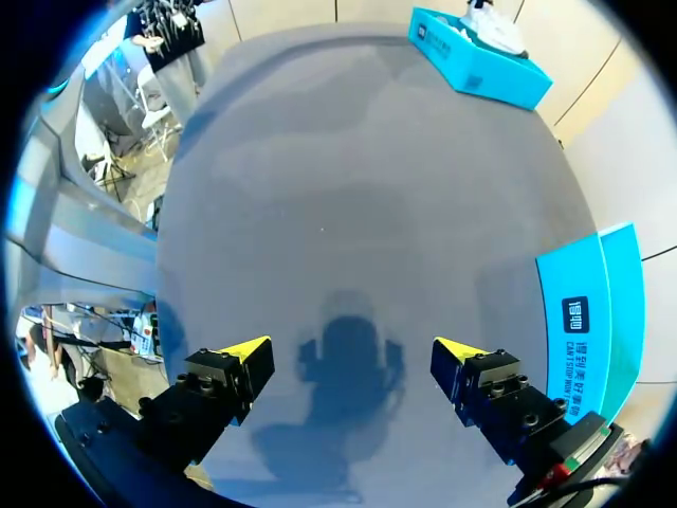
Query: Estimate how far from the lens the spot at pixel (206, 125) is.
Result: 33.9 cm
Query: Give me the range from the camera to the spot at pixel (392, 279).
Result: 27.7 cm
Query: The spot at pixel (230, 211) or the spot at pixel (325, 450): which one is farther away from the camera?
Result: The spot at pixel (230, 211)
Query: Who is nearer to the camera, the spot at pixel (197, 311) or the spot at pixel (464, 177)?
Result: The spot at pixel (197, 311)
